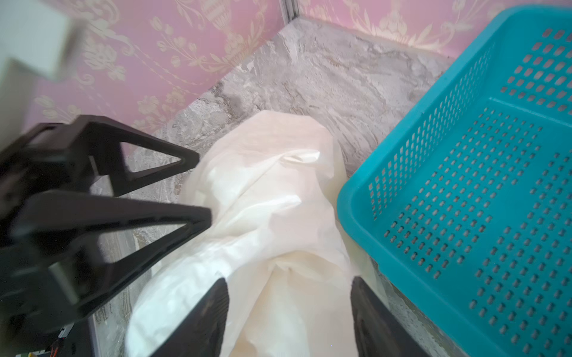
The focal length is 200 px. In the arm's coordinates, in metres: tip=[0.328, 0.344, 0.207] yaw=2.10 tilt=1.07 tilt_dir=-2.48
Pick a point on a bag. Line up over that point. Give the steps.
Bag: at (272, 191)
Spot straight below the gripper: (320, 305)
Error right in the image ~ -0.012 m
Error up in the image ~ 0.058 m
Image right, in the arm's axes = (cos(yaw), sin(yaw)) = (cos(2.10), sin(2.10)) = (-0.505, 0.863)
Image up, in the arm's axes = (-sin(yaw), cos(yaw)) = (-0.863, -0.505)
Move = error right * image right + error up * image up = -0.012 * (-0.505, 0.863) + 0.058 * (-0.863, -0.505) = (-0.044, -0.040) m
Goal = tip + move = (0.328, 0.344) + (-0.044, -0.040) = (0.284, 0.304) m
Distance to move = sqrt((-0.044)**2 + (-0.040)**2) = 0.059 m
Lined up already (within 0.02 m)? 0.059 >= 0.02, so no
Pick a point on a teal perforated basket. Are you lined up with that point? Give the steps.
Teal perforated basket: at (480, 185)
Spot straight below the gripper: (320, 305)
Error right in the image ~ 0.218 m
Error up in the image ~ 0.119 m
Image right, in the arm's axes = (cos(yaw), sin(yaw)) = (cos(2.10), sin(2.10)) = (-0.505, 0.863)
Image up, in the arm's axes = (-sin(yaw), cos(yaw)) = (-0.863, -0.505)
Move = error right * image right + error up * image up = 0.218 * (-0.505, 0.863) + 0.119 * (-0.863, -0.505) = (-0.213, 0.128) m
Goal = tip + move = (0.328, 0.344) + (-0.213, 0.128) = (0.115, 0.472) m
Distance to move = sqrt((-0.213)**2 + 0.128**2) = 0.249 m
Lined up (within 0.02 m)? 0.249 >= 0.02, so no
